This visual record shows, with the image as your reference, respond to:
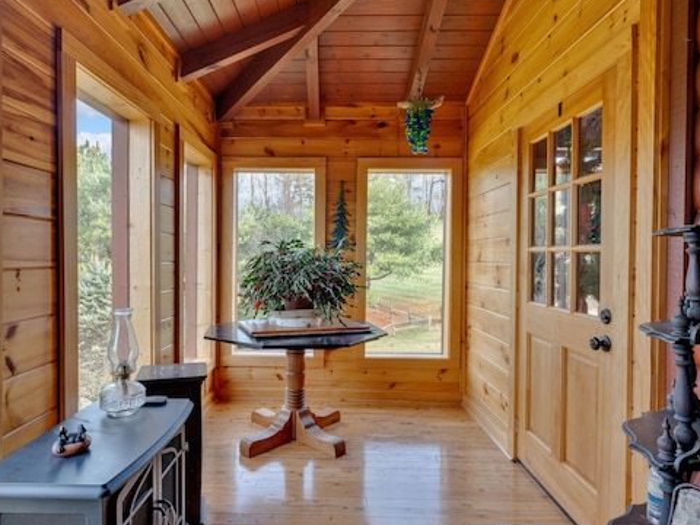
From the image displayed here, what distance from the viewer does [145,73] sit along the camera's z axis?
82.2 inches

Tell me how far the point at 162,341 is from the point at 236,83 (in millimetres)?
1941

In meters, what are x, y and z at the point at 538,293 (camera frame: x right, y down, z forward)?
(1.03, 0.17, 2.45)

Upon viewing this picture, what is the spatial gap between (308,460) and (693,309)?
2.11 meters

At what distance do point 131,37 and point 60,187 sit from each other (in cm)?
95

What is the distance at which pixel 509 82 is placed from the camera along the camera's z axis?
2753 millimetres

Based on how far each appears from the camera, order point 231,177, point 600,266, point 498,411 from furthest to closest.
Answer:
point 231,177, point 498,411, point 600,266

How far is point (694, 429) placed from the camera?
114cm

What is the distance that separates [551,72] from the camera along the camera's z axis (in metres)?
2.27

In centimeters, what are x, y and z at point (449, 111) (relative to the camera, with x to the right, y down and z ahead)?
(79, -121, 352)

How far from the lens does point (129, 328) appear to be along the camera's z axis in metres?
1.36

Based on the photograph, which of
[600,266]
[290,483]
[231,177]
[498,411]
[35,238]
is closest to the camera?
[35,238]

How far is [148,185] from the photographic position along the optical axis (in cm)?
222

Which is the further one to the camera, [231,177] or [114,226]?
[231,177]

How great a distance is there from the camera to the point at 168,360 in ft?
8.20

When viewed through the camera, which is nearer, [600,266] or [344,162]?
[600,266]

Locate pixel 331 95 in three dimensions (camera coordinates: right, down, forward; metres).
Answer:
(-0.15, -1.32, 3.41)

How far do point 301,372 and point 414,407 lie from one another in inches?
43.4

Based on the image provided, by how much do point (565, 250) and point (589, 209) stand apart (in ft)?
0.82

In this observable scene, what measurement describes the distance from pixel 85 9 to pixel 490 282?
2678 mm

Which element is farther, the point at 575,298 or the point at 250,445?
the point at 250,445

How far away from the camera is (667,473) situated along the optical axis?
1.06m

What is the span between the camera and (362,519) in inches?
79.3
